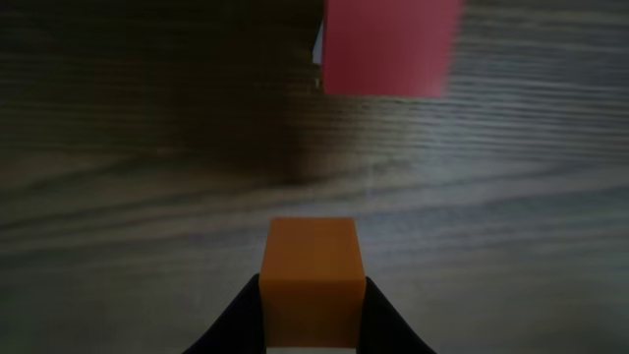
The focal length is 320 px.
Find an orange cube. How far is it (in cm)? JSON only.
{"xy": [313, 283], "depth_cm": 7.7}
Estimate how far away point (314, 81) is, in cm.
12.3
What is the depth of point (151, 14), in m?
0.113
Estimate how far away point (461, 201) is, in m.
0.145
